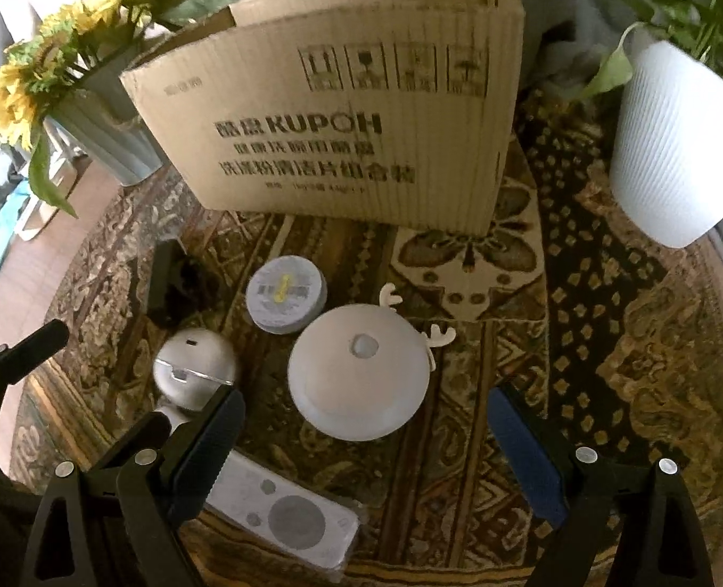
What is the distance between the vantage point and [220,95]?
0.472ft

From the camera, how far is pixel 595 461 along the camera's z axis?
5.9 centimetres

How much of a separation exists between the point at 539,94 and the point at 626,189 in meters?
0.148

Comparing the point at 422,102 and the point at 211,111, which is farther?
the point at 211,111

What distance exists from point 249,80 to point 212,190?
11.8 cm

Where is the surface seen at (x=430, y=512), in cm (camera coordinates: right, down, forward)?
(3.5, 10.9, 13.5)

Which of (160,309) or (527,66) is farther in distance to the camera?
(527,66)

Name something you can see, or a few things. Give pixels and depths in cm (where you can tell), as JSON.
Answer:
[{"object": "open cardboard box", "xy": [338, 122], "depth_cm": 15.0}, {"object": "green plant", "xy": [689, 153]}, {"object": "round tin", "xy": [286, 295], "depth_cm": 18.7}, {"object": "silver oval case", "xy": [195, 364], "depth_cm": 16.4}, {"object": "clear wrapper", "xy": [284, 515]}]

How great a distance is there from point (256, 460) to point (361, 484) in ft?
0.195

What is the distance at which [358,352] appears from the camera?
151 millimetres

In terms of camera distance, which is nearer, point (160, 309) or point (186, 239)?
point (160, 309)

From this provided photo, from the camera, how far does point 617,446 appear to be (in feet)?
0.423

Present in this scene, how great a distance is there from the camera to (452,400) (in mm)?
162

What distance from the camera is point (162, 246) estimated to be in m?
0.217

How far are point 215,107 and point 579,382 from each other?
0.854 ft

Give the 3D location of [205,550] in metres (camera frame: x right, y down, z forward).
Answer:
(-0.092, 0.151, 0.132)

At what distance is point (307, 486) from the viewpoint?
0.150 m

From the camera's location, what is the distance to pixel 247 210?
247mm
